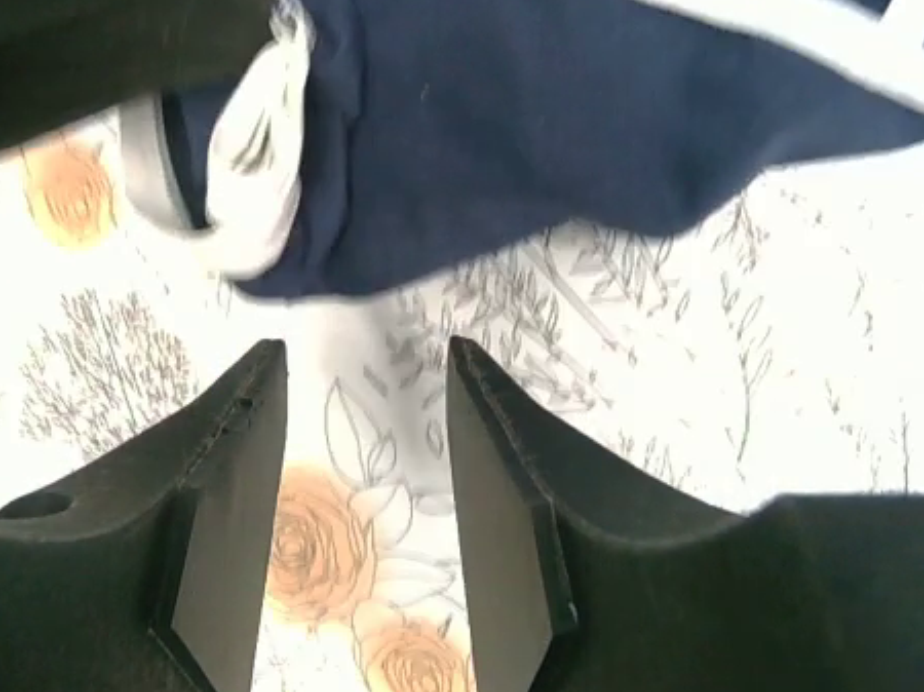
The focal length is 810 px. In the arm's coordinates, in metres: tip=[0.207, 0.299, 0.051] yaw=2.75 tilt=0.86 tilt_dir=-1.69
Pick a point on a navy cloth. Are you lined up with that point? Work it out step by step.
Navy cloth: at (497, 97)
Where the gripper would land if lowered vertically: (415, 331)
Gap right in the picture ~ 0.022 m
Gap up in the picture ~ 0.048 m
Picture right, in the arm's axes = (cos(yaw), sin(yaw)) = (cos(2.75), sin(2.75)) = (-0.924, 0.382)
Picture up, in the arm's axes = (-sin(yaw), cos(yaw)) = (-0.382, -0.924)
Move = gap right * picture right + gap up * picture up = 0.022 * (-0.924, 0.382) + 0.048 * (-0.382, -0.924) = (-0.039, -0.036) m
Goal = tip + move = (0.207, 0.299) + (-0.039, -0.036) = (0.168, 0.263) m
Distance to move = sqrt((-0.039)**2 + (-0.036)**2) = 0.053 m
Lined up (within 0.02 m)? 0.053 >= 0.02, so no
